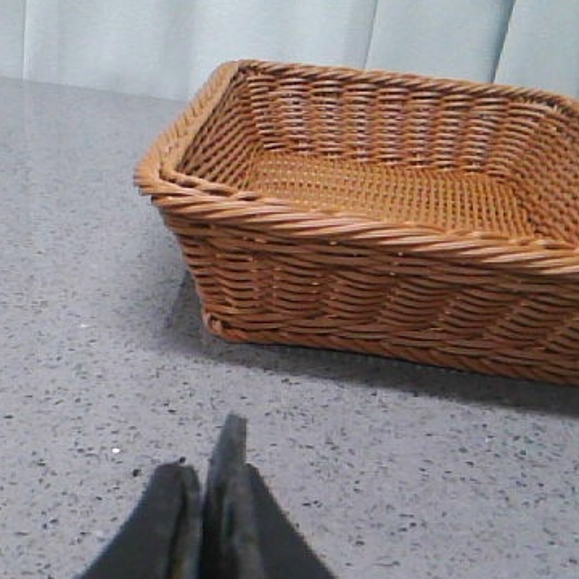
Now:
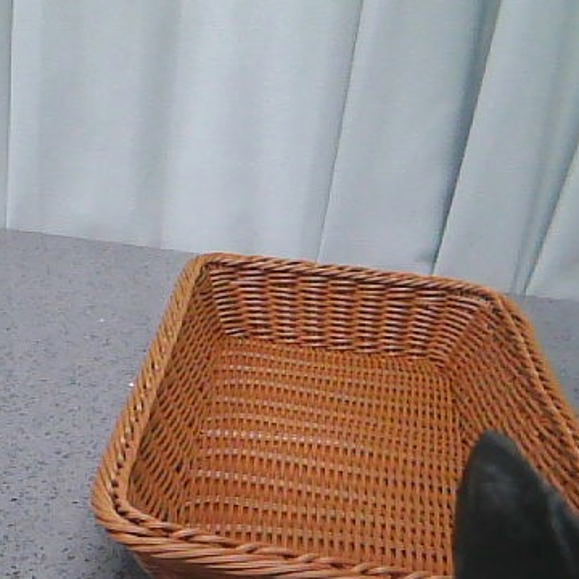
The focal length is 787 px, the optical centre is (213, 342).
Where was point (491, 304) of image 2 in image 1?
[559, 107]
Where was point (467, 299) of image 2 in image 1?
[531, 106]
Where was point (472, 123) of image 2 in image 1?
out of view
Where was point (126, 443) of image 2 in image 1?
[170, 148]
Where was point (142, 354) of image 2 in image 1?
hidden
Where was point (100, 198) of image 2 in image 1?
[123, 45]
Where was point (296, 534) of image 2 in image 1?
hidden
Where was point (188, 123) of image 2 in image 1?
out of view
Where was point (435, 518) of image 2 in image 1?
hidden
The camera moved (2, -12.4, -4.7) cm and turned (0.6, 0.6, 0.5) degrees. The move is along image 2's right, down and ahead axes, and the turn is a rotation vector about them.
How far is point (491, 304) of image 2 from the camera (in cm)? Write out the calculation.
Match in image 1: (559, 107)
Lens distortion: small
Corrected for the turn = (559, 107) rotated by (-0.6, -0.6, -0.5) degrees = (546, 114)
Shift in y = 114 - 304 = -190 px
Pixels from centre = 114 - 342 = -228 px
Depth = (focal length · move down - pixels from centre · move ahead) / shift = (787 · (-12.4) - (-228) · (-4.7)) / (-190) = (-9758.8 - 1071.6) / (-190) = -10830.4 / (-190) = 57.0 cm
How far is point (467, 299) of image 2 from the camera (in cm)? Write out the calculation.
Match in image 1: (531, 106)
Lens distortion: small
Corrected for the turn = (531, 106) rotated by (-0.6, -0.6, -0.5) degrees = (518, 113)
Shift in y = 113 - 299 = -186 px
Pixels from centre = 113 - 342 = -229 px
Depth = (focal length · move down - pixels from centre · move ahead) / shift = (787 · (-12.4) - (-229) · (-4.7)) / (-186) = (-9758.8 - 1076.3) / (-186) = -10835.1 / (-186) = 58.3 cm
